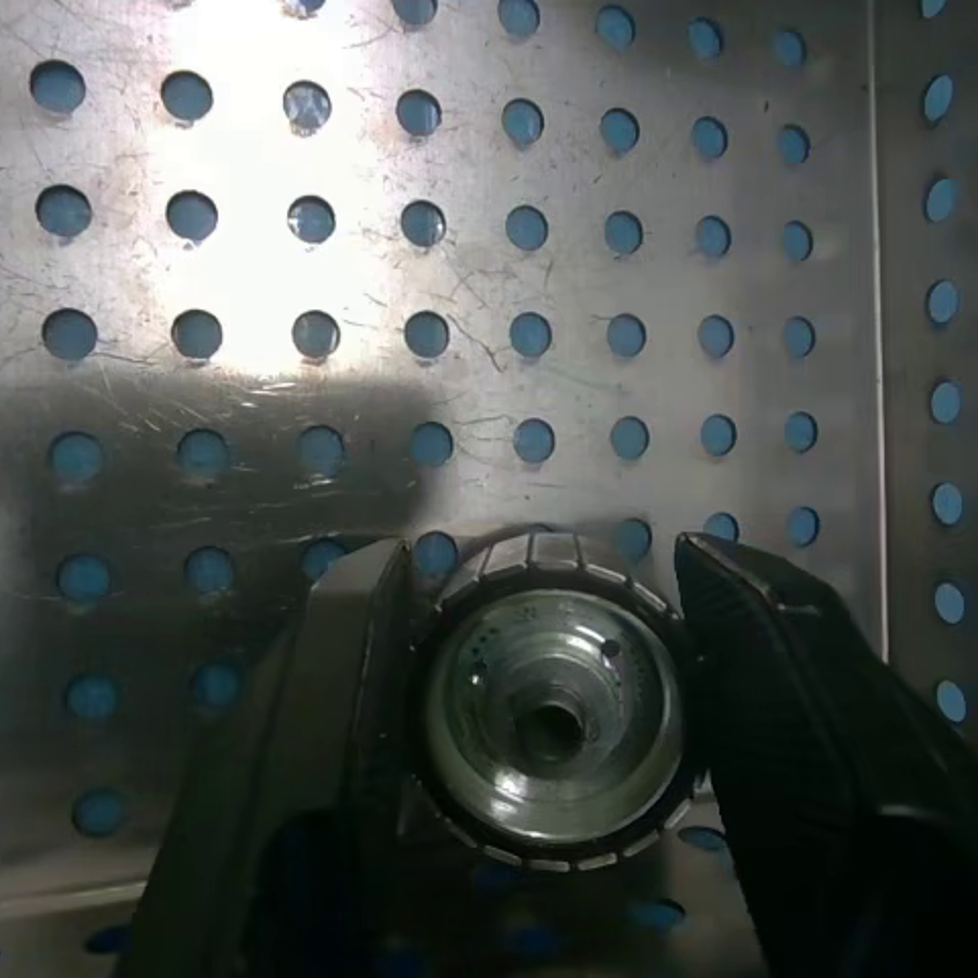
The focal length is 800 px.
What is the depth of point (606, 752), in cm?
9.2
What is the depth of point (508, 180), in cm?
11.8
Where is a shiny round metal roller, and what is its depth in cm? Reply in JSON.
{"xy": [551, 683], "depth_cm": 9.2}
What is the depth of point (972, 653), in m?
0.116
